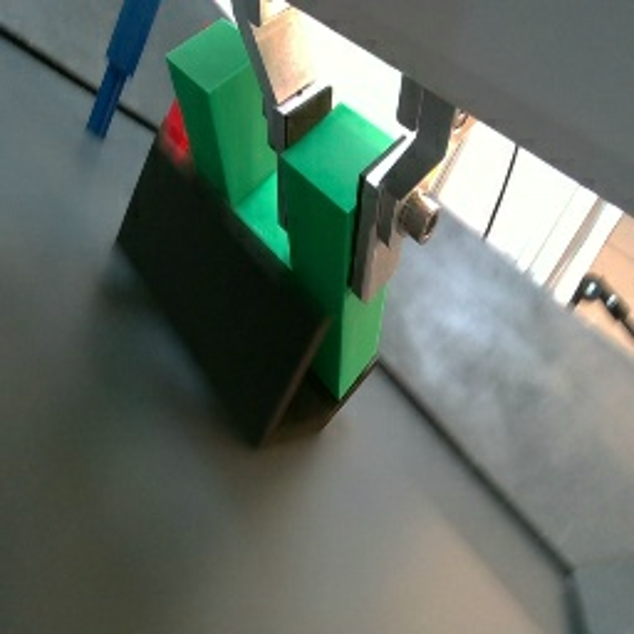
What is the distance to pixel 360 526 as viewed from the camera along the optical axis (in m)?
0.161

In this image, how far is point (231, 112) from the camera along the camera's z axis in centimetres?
15.5

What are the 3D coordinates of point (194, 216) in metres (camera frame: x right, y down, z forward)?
(-0.052, -0.035, 0.175)

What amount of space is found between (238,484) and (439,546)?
0.117m

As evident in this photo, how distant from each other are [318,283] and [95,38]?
1.372 ft

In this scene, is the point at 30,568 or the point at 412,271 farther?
the point at 412,271

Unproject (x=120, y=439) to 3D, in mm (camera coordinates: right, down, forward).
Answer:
(-55, 26, 113)

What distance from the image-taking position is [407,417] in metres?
0.319

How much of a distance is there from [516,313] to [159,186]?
0.363m

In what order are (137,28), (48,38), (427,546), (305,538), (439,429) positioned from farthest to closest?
(48,38)
(439,429)
(137,28)
(427,546)
(305,538)

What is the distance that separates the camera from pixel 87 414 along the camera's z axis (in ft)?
0.367

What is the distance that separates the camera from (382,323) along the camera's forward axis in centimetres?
39.0

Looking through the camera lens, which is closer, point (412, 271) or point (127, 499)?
point (127, 499)

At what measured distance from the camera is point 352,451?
20.6 centimetres

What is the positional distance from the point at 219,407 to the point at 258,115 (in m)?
0.094

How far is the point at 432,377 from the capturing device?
36.2cm

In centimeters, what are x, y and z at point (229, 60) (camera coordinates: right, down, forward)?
(-3.2, -7.6, 15.2)

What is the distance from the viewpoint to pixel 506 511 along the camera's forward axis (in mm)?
307

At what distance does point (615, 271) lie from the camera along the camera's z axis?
111.49 inches

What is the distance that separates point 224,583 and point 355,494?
87 millimetres

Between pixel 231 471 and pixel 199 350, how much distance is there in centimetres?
5.1

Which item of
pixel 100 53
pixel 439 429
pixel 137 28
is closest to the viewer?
pixel 137 28

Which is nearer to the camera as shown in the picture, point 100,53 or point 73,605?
point 73,605
